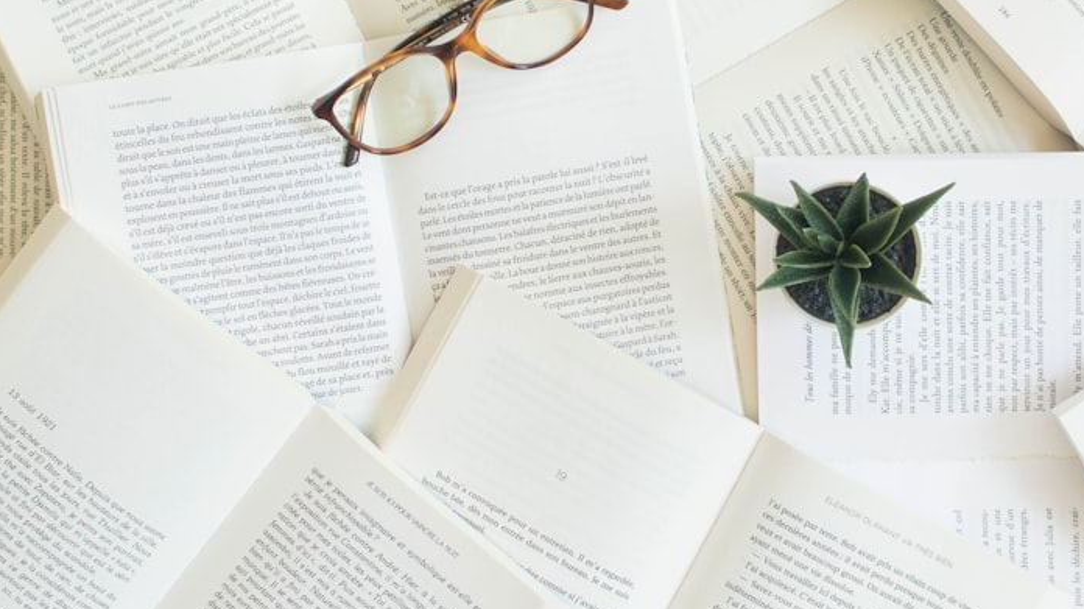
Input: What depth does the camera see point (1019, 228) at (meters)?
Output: about 0.912 m
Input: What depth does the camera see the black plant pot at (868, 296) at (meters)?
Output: about 0.893 m
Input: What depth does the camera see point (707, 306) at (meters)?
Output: about 0.913 m
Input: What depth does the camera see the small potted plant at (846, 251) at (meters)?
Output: about 0.864 m
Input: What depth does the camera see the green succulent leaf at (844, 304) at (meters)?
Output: about 0.861 m
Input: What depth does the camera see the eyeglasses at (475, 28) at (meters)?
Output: about 0.905 m
